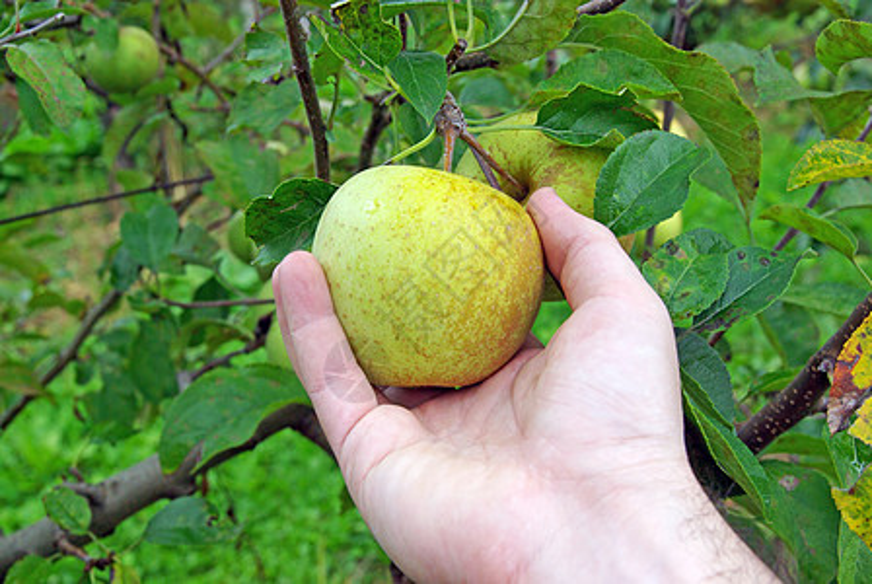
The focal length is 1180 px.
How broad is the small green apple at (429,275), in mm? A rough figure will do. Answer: 73 millimeters.
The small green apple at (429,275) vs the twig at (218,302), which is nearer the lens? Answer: The small green apple.
